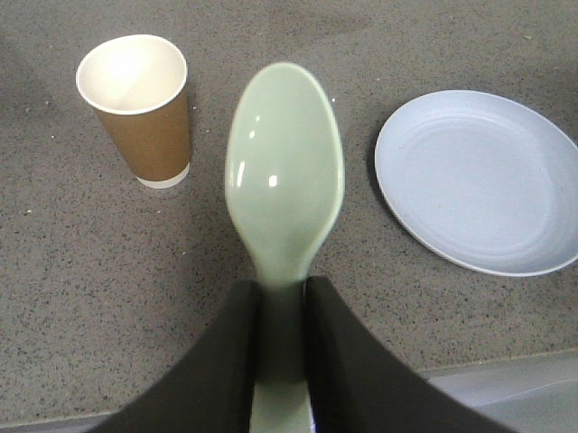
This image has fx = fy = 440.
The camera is 15.3 in above the work surface.
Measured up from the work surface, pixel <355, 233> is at 0.0 in.
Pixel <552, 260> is 0.8 in above the work surface.
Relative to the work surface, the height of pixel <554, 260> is 0.8 in.
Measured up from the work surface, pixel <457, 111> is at 0.6 in.
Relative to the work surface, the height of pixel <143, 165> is 1.8 in.
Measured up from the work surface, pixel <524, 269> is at 0.7 in.
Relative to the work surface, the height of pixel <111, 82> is 3.9 in.
